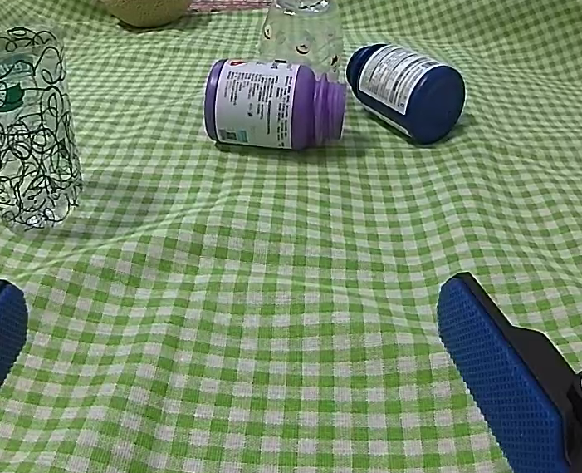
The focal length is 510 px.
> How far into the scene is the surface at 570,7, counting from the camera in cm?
47.8 centimeters, roughly.
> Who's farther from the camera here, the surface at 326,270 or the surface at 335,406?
The surface at 326,270, it's more distant.
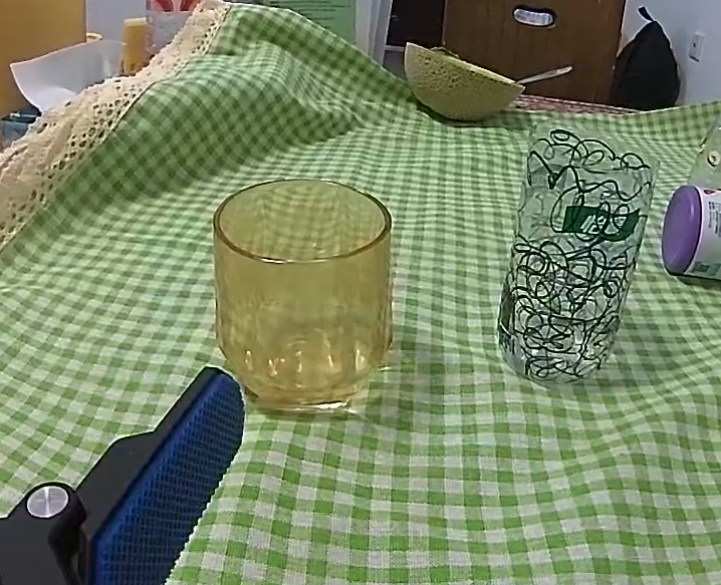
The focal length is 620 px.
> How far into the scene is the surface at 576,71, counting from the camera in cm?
118.2 centimeters, roughly.
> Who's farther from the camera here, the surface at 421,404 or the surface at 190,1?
The surface at 190,1, it's more distant.
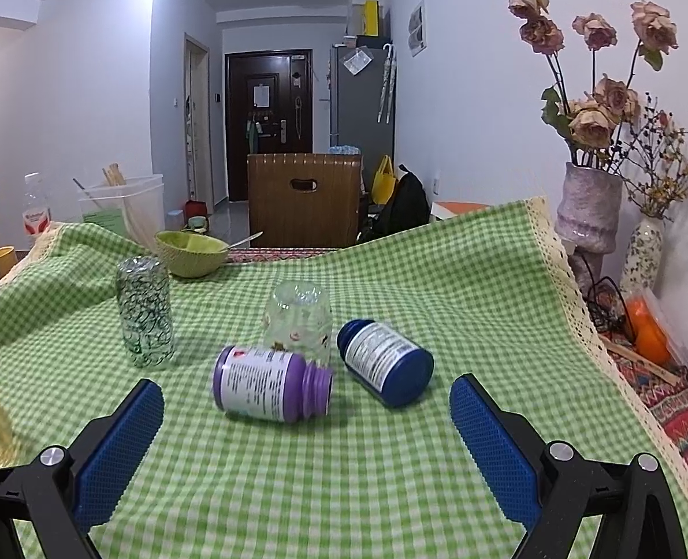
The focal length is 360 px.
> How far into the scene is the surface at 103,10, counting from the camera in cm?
175.4 centimeters, roughly.
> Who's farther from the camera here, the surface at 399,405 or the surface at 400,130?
The surface at 400,130, it's more distant.
